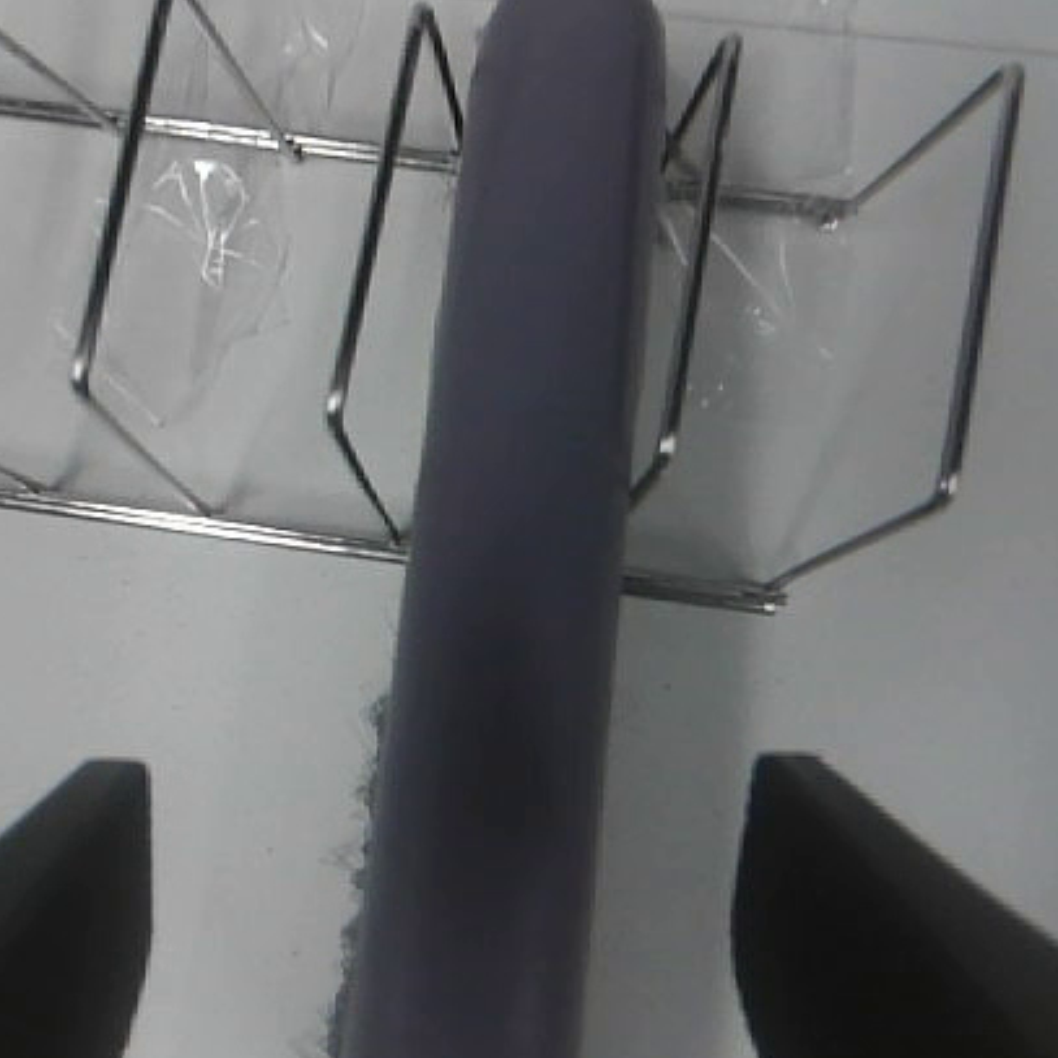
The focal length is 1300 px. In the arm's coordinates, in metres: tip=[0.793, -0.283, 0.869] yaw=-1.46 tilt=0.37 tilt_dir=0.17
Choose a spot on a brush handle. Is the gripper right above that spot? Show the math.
Brush handle: at (461, 1030)
Going straight down, the gripper lands at: (442, 769)
Gap right in the image: about 0.003 m
Gap up in the image: about -0.029 m
Image right, in the arm's axes = (cos(yaw), sin(yaw)) = (cos(-1.46), sin(-1.46)) = (0.111, -0.994)
Image up, in the arm's axes = (-sin(yaw), cos(yaw)) = (0.994, 0.111)
Move = gap right * image right + gap up * image up = 0.003 * (0.111, -0.994) + (-0.029) * (0.994, 0.111) = (-0.028, -0.006) m
Goal = tip + move = (0.793, -0.283) + (-0.028, -0.006) = (0.765, -0.289) m
Length of the move = sqrt((-0.028)^2 + (-0.006)^2) = 0.029 m
Lined up (within 0.02 m)? 0.029 >= 0.02, so no
